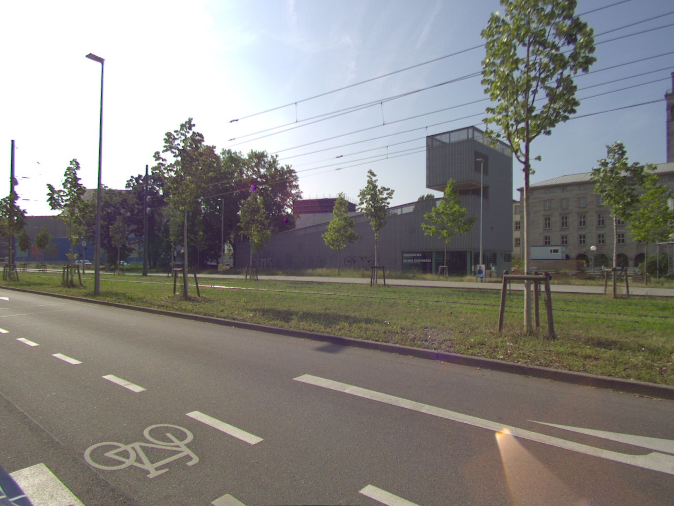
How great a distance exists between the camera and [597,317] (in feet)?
28.6

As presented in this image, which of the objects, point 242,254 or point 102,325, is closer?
point 102,325

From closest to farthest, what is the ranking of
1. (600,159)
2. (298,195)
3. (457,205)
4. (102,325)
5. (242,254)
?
(102,325) < (600,159) < (457,205) < (242,254) < (298,195)

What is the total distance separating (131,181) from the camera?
68347 millimetres

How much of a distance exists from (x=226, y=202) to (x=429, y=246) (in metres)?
33.5

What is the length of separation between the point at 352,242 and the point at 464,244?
1036 centimetres

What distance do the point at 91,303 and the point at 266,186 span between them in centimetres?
6159

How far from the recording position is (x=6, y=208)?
2488 cm

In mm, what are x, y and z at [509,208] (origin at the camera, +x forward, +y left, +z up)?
(44236, -17756, 4451)

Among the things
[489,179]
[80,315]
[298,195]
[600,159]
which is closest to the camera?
[80,315]

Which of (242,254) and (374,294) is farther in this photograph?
(242,254)

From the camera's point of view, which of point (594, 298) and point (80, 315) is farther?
point (594, 298)

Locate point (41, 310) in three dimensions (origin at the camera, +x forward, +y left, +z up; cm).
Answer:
(1182, 858, -163)

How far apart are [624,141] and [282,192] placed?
61412mm

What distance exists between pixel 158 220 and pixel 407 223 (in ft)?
154

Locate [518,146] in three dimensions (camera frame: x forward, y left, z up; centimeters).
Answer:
(702, -297, 169)

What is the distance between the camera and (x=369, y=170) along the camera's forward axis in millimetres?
21354

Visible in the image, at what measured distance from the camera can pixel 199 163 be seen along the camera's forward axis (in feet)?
44.6

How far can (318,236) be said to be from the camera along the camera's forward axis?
50981mm

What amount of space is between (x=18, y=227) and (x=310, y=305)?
78.4ft

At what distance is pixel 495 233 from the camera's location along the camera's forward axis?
41627 millimetres

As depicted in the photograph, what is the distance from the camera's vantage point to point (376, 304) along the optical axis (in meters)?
12.1

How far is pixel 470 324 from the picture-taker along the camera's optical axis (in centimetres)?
826
